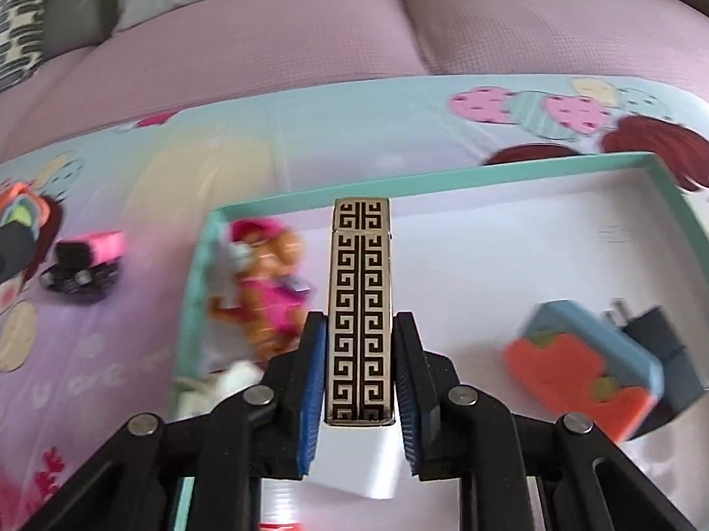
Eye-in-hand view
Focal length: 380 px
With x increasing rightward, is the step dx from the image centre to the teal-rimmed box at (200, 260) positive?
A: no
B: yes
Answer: A
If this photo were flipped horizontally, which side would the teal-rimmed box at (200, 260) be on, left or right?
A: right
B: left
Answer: A
